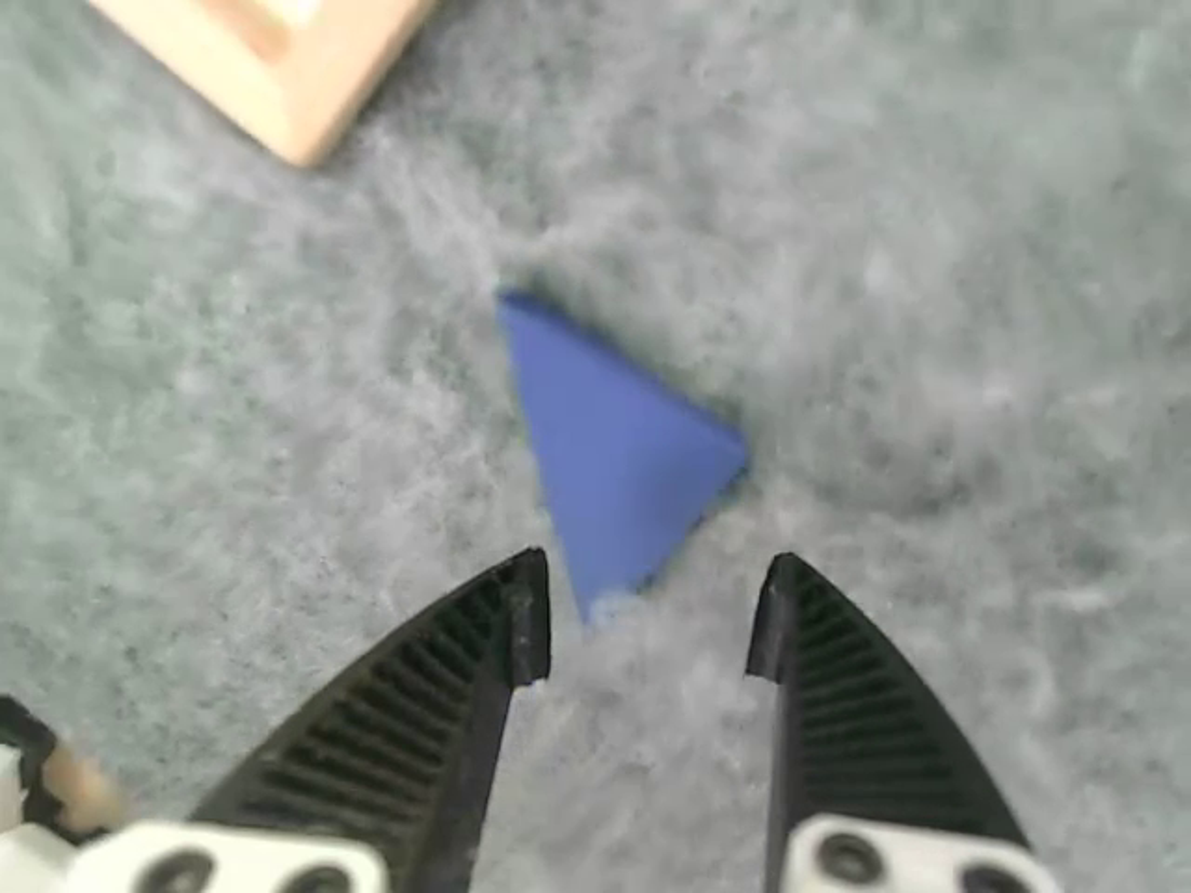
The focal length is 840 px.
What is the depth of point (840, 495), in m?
0.145
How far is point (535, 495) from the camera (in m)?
0.150
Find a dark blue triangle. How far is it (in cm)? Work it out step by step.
Location: (613, 458)
Opposite edges: (536, 459), (706, 408)
Span in pixels = √((706 − 536)² + (459 − 408)²) = 177 px
Actual span ≈ 3.0 cm
Distance from the camera = focal length × actual span ÷ span in pixels = 840 × 3.0 ÷ 177 = 14.2 cm
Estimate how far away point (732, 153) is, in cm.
12.0
